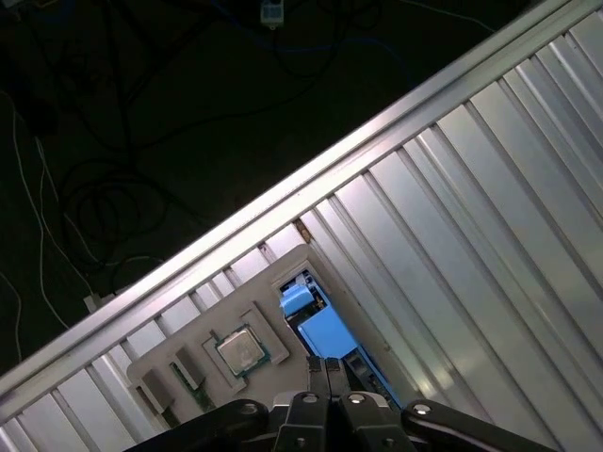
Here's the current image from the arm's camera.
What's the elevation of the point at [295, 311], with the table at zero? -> 15.6cm
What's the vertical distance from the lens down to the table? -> 35.1cm
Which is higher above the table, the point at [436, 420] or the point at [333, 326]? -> the point at [436, 420]
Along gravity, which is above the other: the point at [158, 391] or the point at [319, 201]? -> the point at [158, 391]
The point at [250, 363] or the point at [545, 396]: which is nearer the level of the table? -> the point at [545, 396]
